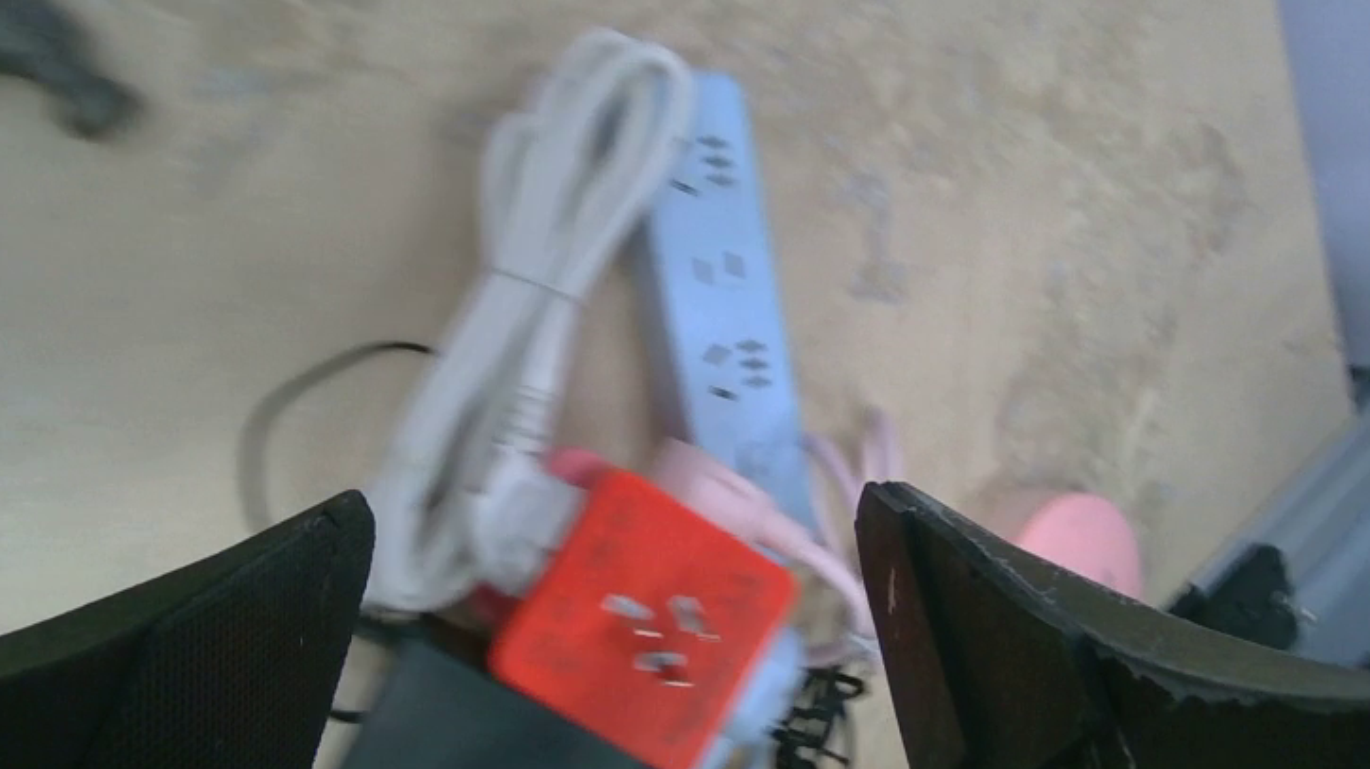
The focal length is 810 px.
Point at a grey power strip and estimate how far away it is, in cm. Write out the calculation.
Location: (705, 256)
Edge pixels: (647, 322), (778, 300)
Size in pixels = √((778 - 647)² + (322 - 300)²) = 133 px
True size ≈ 4.7 cm
Distance = focal length × true size / size in pixels = 810 × 4.7 / 133 = 28.6 cm
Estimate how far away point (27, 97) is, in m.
0.206
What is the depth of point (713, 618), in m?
0.208
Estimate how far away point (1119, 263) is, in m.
0.416
